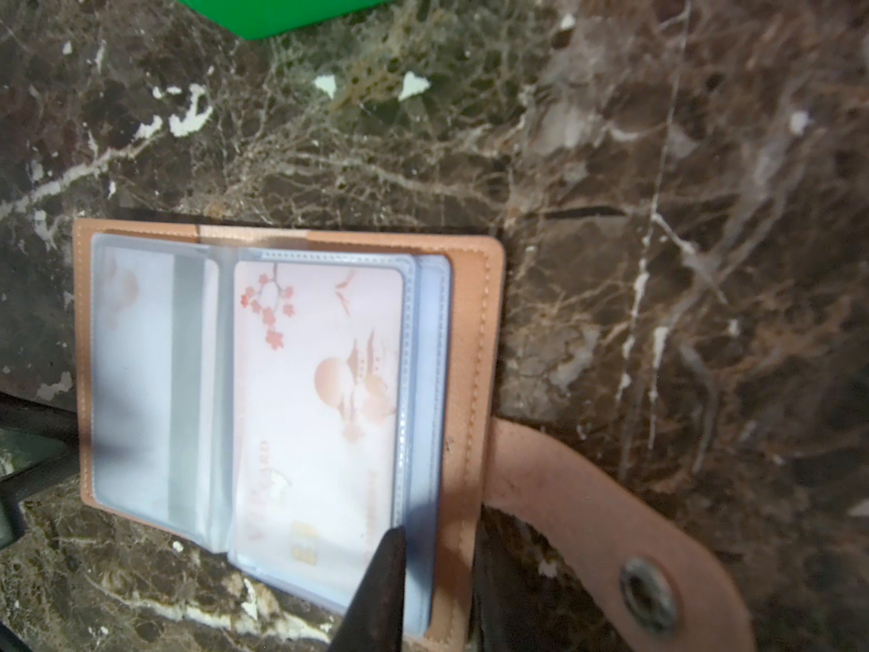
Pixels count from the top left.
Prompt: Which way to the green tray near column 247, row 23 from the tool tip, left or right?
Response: Left, as far as I can tell.

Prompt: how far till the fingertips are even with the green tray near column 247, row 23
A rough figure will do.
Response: Still 7 centimetres.

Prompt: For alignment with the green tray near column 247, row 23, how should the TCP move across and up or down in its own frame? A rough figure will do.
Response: The gripper should go 5 centimetres left and 12 centimetres up.

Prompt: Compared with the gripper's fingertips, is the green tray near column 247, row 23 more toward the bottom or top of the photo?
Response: The green tray near column 247, row 23 is nearer the top of the photo than the gripper's fingertips.

